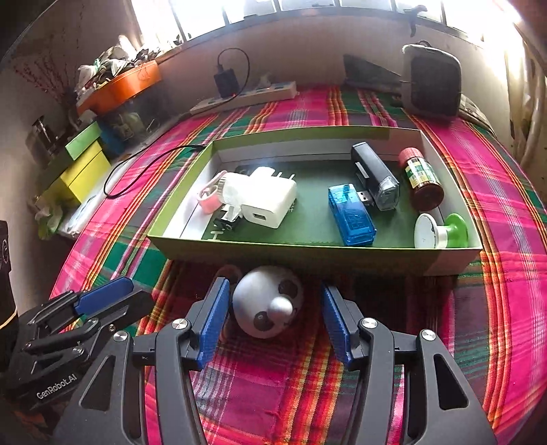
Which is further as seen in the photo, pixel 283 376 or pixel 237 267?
pixel 237 267

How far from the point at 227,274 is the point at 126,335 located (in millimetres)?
79

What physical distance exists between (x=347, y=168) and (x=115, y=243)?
288 mm

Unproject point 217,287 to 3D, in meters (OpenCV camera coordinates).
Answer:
(-0.028, 0.030, 0.104)

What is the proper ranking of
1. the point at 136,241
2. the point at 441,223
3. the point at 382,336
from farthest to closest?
the point at 136,241
the point at 441,223
the point at 382,336

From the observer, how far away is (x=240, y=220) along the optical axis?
179mm

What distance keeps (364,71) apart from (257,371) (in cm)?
54.5

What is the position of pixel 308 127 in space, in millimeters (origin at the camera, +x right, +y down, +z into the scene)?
(38, -106, 197)

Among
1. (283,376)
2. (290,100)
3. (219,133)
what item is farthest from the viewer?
(290,100)

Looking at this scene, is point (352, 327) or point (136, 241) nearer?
point (352, 327)

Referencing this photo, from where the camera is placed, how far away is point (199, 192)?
19.3cm

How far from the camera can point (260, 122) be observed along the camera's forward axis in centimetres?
31.2

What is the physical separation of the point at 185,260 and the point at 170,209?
48 millimetres

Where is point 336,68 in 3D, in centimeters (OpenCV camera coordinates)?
(15.4, -38.3, 37.4)

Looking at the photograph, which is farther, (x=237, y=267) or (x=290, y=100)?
(x=290, y=100)

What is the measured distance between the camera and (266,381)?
0.101m

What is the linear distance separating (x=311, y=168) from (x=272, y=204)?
0.078 meters

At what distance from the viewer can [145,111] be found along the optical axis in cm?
44.8

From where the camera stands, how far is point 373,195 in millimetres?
150

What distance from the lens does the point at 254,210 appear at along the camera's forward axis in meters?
0.161

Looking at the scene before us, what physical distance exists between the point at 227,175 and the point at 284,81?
1.277 feet

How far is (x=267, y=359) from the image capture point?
0.358ft

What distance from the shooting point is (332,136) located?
0.197 metres
